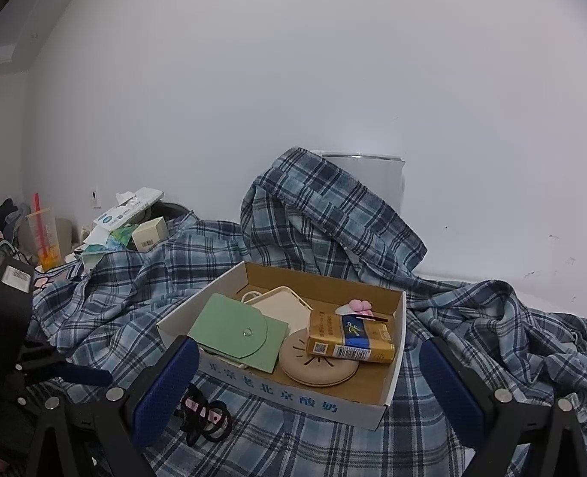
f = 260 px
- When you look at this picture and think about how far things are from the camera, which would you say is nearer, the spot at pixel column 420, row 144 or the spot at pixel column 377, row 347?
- The spot at pixel column 377, row 347
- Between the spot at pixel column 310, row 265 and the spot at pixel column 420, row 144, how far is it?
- Around 28.6 centimeters
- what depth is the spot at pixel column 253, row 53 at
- Around 45.7 centimeters
